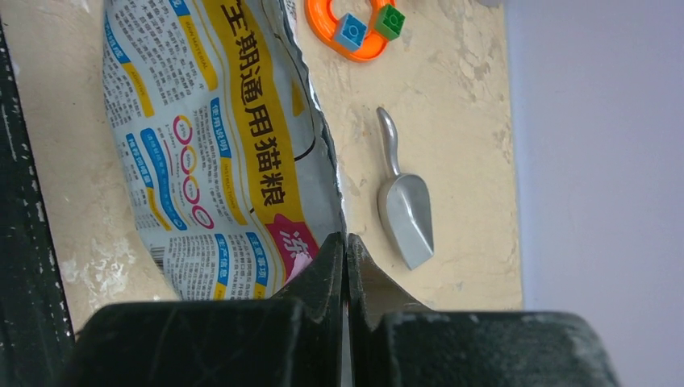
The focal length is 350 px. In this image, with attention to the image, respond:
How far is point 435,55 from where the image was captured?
21.90 inches

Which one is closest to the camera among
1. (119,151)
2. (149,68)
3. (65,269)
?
(149,68)

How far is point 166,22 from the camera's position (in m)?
0.184

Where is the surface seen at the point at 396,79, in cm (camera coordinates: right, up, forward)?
(7.1, 17.6, 51.7)

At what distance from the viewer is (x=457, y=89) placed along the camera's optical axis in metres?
0.586

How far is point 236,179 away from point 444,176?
1.460ft

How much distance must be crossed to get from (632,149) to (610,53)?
0.510 feet

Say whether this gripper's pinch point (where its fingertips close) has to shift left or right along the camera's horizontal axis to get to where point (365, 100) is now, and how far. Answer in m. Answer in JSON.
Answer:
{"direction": "right", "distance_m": 0.026}

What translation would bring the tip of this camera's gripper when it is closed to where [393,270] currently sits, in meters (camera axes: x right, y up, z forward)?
(0.069, -0.082, 0.379)

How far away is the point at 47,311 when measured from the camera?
1.032 ft

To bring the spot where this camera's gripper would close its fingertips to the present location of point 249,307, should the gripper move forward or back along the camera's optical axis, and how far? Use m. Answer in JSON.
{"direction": "back", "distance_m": 0.115}

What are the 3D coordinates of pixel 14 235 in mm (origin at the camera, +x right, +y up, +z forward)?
(-290, -33, 300)

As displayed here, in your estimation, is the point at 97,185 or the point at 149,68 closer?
the point at 149,68

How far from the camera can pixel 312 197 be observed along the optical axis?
0.160m

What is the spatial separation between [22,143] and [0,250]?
0.307 ft

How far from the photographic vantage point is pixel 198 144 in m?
0.206

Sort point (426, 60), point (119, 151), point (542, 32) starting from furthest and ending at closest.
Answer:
point (542, 32) > point (426, 60) > point (119, 151)

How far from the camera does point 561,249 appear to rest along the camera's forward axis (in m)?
0.657

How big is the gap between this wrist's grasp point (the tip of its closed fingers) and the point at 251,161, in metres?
0.074

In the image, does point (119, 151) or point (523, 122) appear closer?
point (119, 151)

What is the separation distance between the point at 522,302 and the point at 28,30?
32.91 inches

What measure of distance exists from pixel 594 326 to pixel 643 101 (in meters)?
0.393

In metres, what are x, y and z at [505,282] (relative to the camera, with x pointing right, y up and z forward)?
(0.305, -0.164, 0.677)

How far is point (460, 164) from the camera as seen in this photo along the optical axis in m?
0.595

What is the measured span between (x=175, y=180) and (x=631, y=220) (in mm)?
659

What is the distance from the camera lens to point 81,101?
0.324m

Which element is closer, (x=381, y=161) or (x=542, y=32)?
(x=381, y=161)
